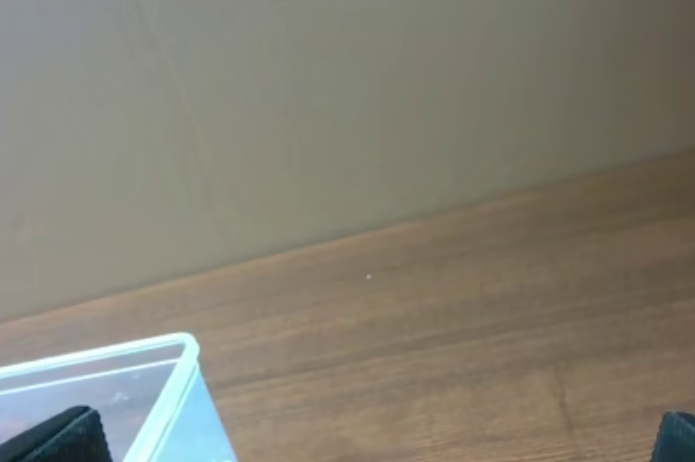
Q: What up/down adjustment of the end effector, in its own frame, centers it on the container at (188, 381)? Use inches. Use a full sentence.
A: The up/down offset of the container at (188, 381) from the tool axis, in gripper coordinates, is 3.4 in down.
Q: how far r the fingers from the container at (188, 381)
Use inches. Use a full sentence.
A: Measured at the fingertips, my distance to the container at (188, 381) is 6.6 in.
